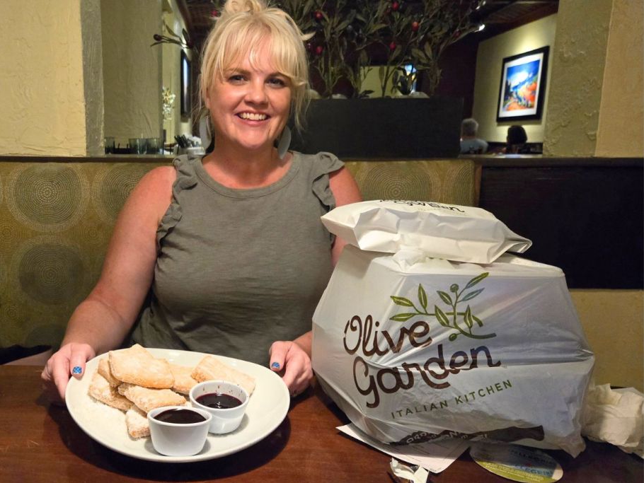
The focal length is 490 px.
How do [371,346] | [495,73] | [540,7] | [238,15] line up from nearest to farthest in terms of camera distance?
[371,346] → [238,15] → [540,7] → [495,73]

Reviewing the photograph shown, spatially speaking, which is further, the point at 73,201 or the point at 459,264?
the point at 73,201

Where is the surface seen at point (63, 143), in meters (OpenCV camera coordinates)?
(-0.78, -0.30, 1.46)

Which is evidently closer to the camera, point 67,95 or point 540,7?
point 67,95

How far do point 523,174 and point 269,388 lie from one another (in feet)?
3.44

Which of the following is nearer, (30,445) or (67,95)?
(30,445)

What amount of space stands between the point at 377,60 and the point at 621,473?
1.73m

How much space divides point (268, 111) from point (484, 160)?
711 millimetres

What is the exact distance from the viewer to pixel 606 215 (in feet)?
4.89

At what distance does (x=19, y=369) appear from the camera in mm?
930

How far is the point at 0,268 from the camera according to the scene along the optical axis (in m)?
1.35

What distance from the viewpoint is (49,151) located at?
4.77ft

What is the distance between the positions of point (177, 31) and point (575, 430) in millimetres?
5777

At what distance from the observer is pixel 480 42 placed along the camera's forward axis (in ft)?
29.1

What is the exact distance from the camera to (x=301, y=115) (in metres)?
1.47

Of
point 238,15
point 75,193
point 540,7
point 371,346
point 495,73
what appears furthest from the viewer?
point 495,73

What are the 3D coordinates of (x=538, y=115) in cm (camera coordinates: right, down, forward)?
(315, -183, 705)

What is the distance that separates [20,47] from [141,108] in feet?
7.93

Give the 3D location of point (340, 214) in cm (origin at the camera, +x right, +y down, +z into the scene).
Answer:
(3, -4, 76)

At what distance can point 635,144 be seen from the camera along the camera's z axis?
60.1 inches

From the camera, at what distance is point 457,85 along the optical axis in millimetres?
9049

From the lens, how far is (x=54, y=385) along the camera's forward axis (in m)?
0.80

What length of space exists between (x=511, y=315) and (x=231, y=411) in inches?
16.2
